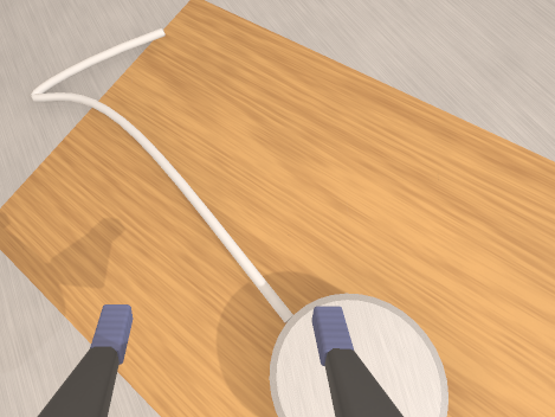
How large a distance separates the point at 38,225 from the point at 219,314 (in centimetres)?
15.7

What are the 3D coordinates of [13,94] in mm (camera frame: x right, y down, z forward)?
(-236, -102, 351)

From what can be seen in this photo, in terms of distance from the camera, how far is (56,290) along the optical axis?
0.283 m

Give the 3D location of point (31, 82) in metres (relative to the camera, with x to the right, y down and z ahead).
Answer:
(-0.221, -0.113, 0.353)

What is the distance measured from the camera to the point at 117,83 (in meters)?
0.341

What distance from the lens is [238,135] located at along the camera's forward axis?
1.022ft

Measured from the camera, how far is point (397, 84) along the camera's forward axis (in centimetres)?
31.3

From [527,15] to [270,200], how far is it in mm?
225

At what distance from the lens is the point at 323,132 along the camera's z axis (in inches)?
12.02

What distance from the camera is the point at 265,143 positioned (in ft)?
1.006

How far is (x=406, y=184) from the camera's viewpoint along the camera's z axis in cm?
28.6

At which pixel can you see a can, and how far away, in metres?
[382,353], 0.220 metres

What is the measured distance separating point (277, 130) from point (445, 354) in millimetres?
175

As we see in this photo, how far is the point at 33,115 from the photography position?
0.340m
